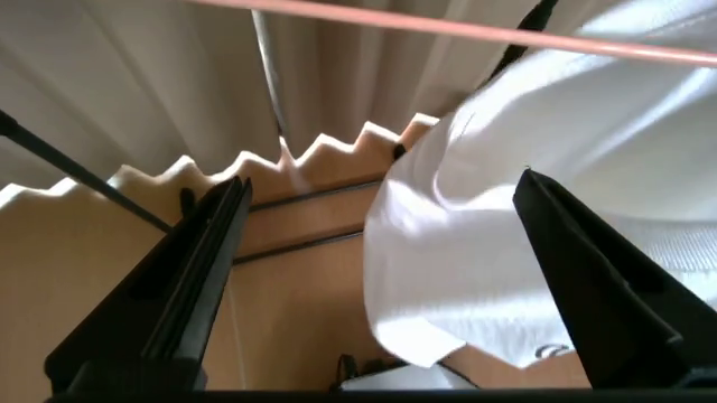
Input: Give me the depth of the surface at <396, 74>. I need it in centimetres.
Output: 106.5 cm
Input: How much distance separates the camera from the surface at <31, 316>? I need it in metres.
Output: 1.105 m
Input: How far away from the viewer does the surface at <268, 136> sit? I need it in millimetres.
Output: 1160 mm
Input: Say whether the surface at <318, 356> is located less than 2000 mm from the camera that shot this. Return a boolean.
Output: True
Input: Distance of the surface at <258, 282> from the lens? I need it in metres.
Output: 1.183 m
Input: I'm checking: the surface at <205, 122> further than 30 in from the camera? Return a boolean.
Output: True
